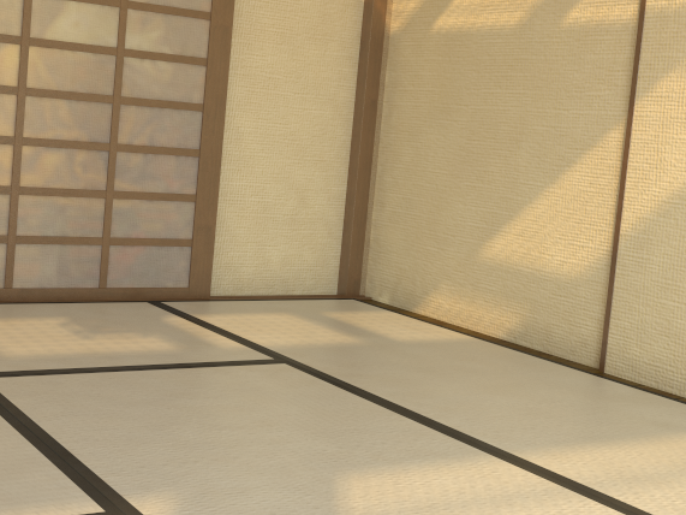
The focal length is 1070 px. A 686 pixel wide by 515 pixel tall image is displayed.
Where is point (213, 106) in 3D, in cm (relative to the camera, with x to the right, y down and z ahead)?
(-52, -60, 420)

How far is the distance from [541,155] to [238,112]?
49.2 inches

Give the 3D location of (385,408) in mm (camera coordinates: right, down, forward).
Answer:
(109, 400, 2882)

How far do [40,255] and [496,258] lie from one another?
1.73 meters

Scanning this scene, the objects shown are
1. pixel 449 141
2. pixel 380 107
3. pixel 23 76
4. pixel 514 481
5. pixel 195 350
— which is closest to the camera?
pixel 514 481

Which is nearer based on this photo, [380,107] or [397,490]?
[397,490]

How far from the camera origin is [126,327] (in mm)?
3568

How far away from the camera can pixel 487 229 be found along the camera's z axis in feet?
13.8

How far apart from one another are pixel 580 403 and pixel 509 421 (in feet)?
1.25

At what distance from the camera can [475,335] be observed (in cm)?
417

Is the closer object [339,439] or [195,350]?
[339,439]

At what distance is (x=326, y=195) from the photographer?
471 centimetres

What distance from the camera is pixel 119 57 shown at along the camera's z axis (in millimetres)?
3935

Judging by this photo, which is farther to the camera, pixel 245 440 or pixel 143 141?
pixel 143 141

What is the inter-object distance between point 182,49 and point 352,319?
1242mm

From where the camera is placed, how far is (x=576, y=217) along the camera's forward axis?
3.85 meters

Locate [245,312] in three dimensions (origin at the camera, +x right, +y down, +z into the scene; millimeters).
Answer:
(-375, 210, 4095)

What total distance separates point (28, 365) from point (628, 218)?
2.00 m

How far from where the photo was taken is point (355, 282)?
188 inches

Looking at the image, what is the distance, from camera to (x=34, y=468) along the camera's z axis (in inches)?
83.0

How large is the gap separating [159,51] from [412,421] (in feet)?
6.40

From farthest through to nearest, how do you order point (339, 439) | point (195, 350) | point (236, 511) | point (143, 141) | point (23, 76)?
1. point (143, 141)
2. point (23, 76)
3. point (195, 350)
4. point (339, 439)
5. point (236, 511)

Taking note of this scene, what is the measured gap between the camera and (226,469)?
2.24m
